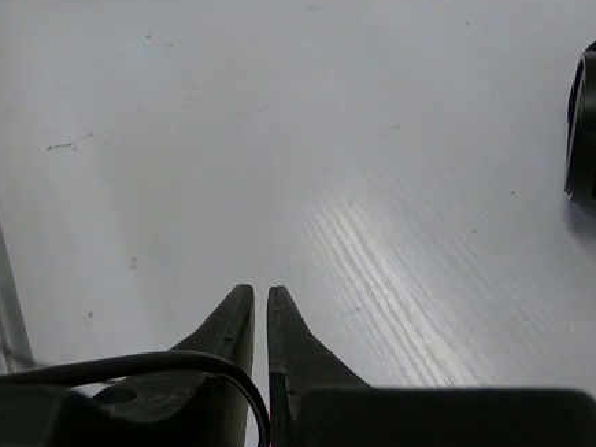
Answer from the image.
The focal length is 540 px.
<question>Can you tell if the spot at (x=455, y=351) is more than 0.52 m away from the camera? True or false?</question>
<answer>false</answer>
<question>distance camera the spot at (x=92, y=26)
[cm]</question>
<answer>I'd say 44.0 cm.</answer>
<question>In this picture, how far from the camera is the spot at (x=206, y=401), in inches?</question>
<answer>Maybe 2.9 in.</answer>
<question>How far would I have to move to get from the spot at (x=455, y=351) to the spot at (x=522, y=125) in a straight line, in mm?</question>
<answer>Just about 127 mm.</answer>
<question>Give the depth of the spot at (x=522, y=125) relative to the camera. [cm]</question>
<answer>Depth: 29.1 cm.</answer>
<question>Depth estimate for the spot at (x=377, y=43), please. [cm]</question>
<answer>Around 34.4 cm.</answer>
